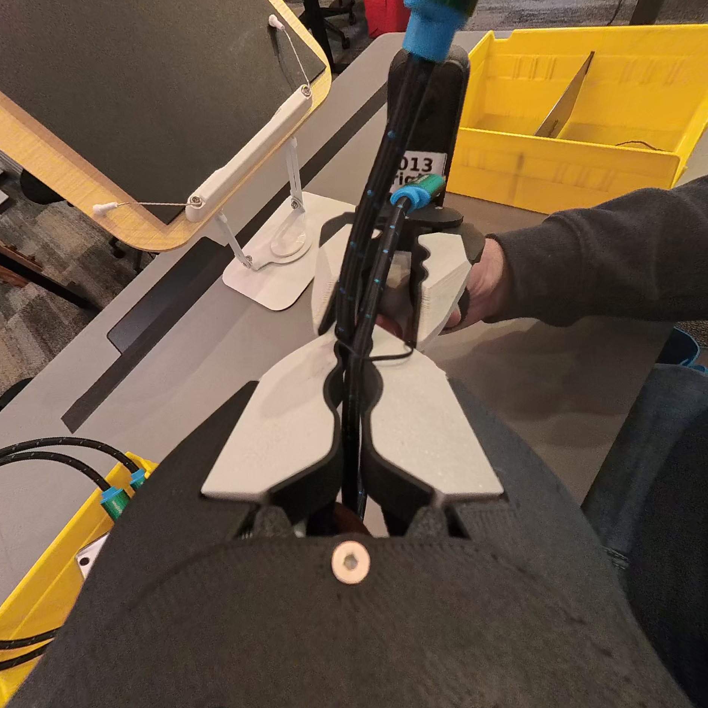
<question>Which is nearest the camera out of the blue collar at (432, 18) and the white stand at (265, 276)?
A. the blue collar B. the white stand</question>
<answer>A</answer>
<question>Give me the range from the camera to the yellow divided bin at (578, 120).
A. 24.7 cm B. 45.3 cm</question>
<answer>B</answer>
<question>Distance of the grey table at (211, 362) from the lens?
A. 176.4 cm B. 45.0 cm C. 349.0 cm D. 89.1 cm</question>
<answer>B</answer>
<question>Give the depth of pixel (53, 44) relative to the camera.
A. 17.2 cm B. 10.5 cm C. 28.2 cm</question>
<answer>C</answer>
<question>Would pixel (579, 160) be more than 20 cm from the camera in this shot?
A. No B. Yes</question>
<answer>B</answer>
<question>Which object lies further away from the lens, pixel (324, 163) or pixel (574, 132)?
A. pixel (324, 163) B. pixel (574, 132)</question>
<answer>A</answer>
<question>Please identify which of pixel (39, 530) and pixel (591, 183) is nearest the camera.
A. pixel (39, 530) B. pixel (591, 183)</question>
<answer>B</answer>
